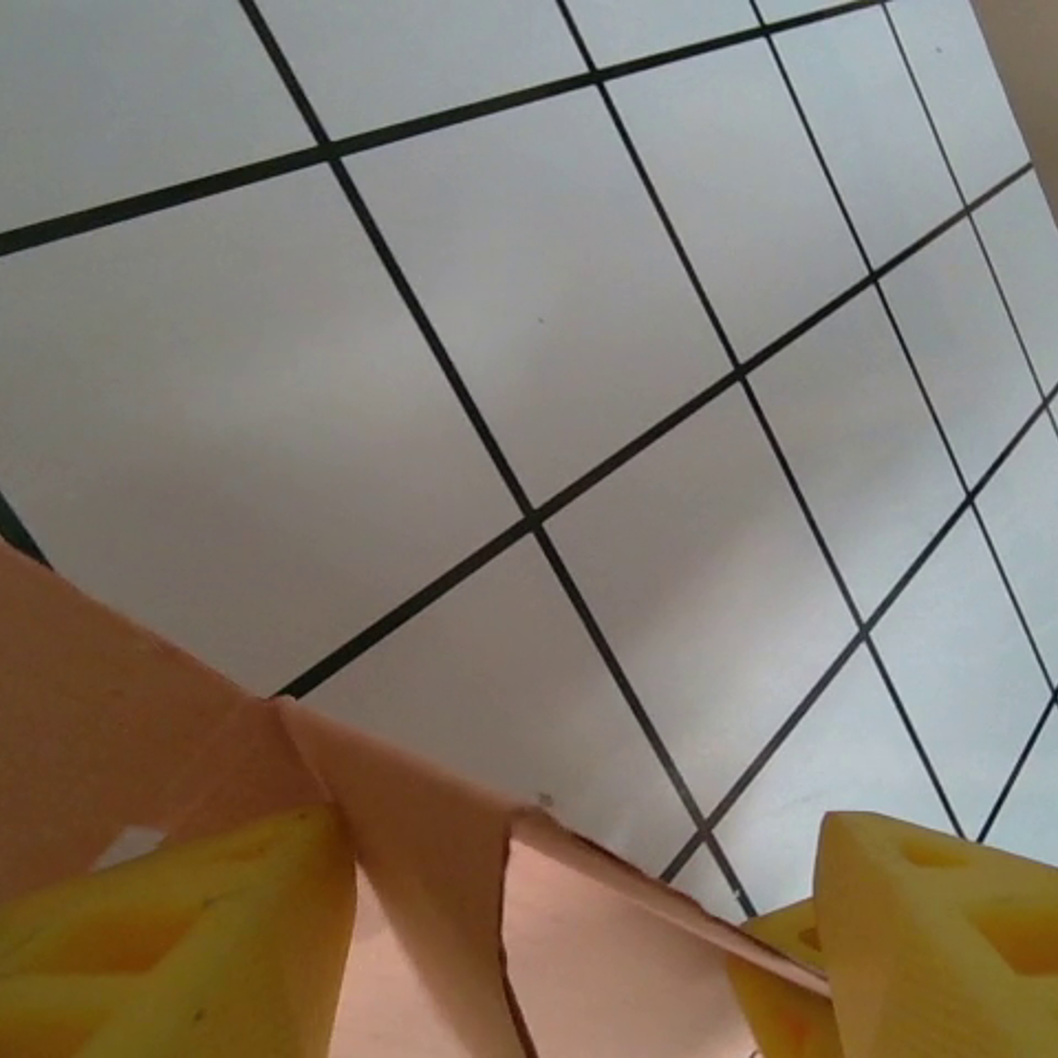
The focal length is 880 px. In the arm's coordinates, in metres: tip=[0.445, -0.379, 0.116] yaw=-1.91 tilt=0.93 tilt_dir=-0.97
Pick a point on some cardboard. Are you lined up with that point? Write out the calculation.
Cardboard: pixel (45, 728)
Going straight down, the gripper lands at: (260, 805)
Gap right in the picture ≈ -0.041 m
Gap up in the picture ≈ 0.013 m
Picture right, in the arm's axes = (cos(yaw), sin(yaw)) = (cos(-1.91), sin(-1.91)) = (-0.333, -0.943)
Picture up, in the arm's axes = (-sin(yaw), cos(yaw)) = (0.943, -0.333)
Move = gap right * picture right + gap up * picture up = -0.041 * (-0.333, -0.943) + 0.013 * (0.943, -0.333) = (0.026, 0.034) m
New position = tip + move = (0.445, -0.379) + (0.026, 0.034) = (0.471, -0.345) m
Length of the move = sqrt(0.026^2 + 0.034^2) = 0.043 m
Lined up (within 0.02 m)? 0.043 >= 0.02, so no
